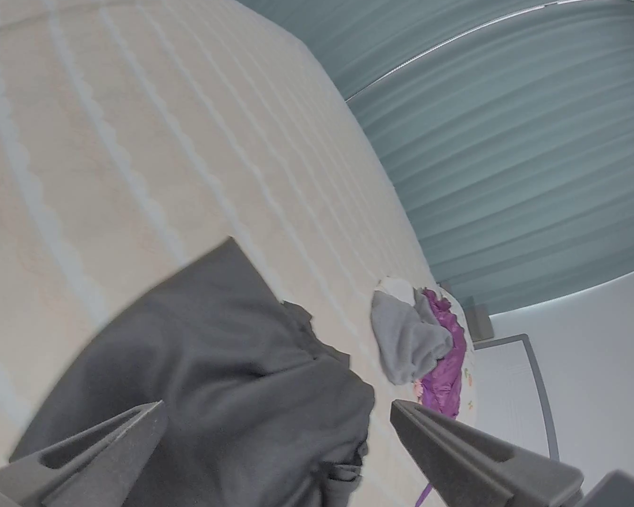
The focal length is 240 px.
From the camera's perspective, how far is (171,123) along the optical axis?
0.699ft

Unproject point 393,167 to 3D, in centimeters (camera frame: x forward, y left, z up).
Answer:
(148.1, -47.5, 53.0)

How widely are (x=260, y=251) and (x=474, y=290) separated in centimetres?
180.7

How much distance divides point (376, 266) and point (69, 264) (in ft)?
1.701

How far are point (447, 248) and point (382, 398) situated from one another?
1.429m

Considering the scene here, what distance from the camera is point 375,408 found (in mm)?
336

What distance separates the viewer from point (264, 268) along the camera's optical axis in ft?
0.810

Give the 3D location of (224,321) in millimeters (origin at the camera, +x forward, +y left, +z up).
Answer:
(172, 70, -51)

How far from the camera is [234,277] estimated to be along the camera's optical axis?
197mm

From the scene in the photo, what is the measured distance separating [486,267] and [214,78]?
5.835 feet

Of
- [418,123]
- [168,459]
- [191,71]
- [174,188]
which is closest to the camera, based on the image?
[168,459]

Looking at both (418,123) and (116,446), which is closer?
(116,446)

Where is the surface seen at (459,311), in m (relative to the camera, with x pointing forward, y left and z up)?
(1.189, -0.759, -0.283)

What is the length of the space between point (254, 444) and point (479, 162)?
5.431ft

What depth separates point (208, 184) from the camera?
0.226 m

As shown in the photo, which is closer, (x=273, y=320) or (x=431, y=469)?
(x=431, y=469)

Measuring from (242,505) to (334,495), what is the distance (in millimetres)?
117

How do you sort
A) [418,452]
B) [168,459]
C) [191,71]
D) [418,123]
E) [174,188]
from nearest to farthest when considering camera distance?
[418,452]
[168,459]
[174,188]
[191,71]
[418,123]

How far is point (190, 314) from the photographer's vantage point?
151 mm

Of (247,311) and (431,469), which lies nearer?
(431,469)

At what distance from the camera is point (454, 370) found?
0.527m

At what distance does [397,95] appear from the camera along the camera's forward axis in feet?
4.272

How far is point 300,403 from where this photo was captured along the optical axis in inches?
7.75
